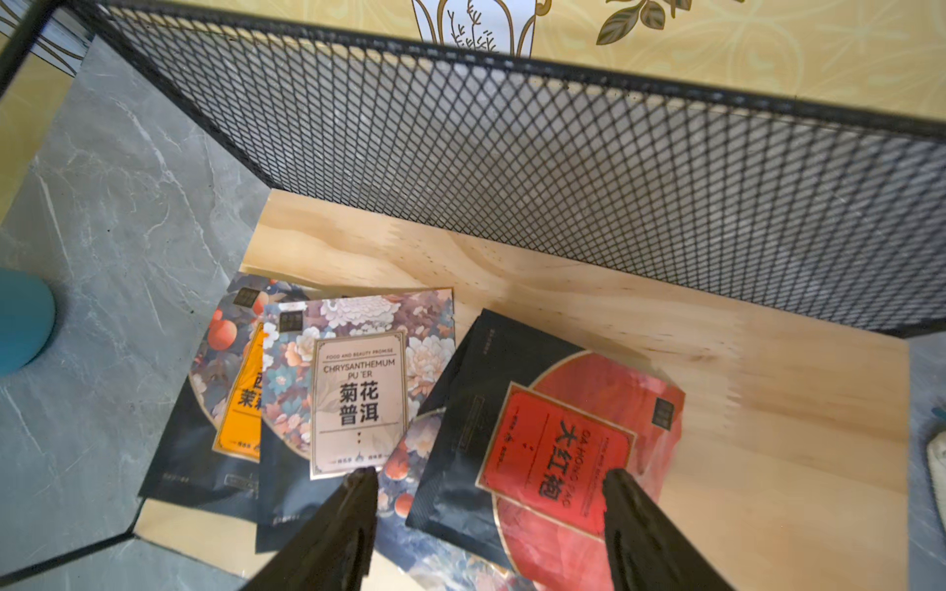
forward gripper travel left to the red tea bag located at (x=562, y=450) (centimetres) ... 2.5
the red tea bag located at (x=562, y=450) lateral offset from jaws (centimetres; positive means right) ... 2.9
